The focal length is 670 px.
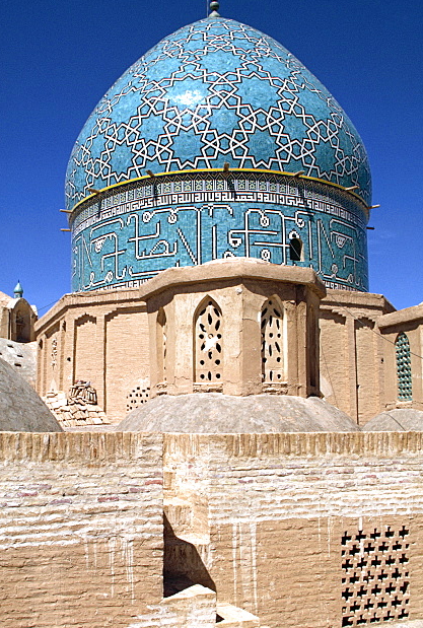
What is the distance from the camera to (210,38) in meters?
20.0

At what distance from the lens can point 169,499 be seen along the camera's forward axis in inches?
241

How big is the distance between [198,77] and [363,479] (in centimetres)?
1435

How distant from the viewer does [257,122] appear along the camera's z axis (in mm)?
17866

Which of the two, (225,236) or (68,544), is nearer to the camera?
(68,544)

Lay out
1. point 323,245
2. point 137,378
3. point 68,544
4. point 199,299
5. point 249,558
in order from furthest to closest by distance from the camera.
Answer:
point 323,245 → point 137,378 → point 199,299 → point 249,558 → point 68,544

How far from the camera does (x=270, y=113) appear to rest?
59.3 ft

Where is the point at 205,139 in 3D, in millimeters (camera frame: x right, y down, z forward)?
(-176, -4342, 17492)

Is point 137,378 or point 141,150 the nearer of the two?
point 137,378

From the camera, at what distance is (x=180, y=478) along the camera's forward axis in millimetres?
6163

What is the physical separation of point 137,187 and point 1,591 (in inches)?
570

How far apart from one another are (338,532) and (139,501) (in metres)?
2.31

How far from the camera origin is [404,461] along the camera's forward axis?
682 cm

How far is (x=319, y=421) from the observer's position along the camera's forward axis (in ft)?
28.3

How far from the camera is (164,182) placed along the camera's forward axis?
1747 cm

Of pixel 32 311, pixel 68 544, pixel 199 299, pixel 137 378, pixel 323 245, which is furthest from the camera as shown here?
pixel 32 311

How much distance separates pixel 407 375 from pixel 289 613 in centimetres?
862

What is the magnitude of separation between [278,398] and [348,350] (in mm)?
6998

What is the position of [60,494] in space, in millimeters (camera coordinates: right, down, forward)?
(-1073, 1280, 4608)

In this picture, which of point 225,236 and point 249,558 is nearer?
point 249,558

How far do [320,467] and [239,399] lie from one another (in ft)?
8.47

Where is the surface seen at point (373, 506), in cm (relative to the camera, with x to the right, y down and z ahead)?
(159, 189, 651)

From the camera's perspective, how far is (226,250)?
54.8ft
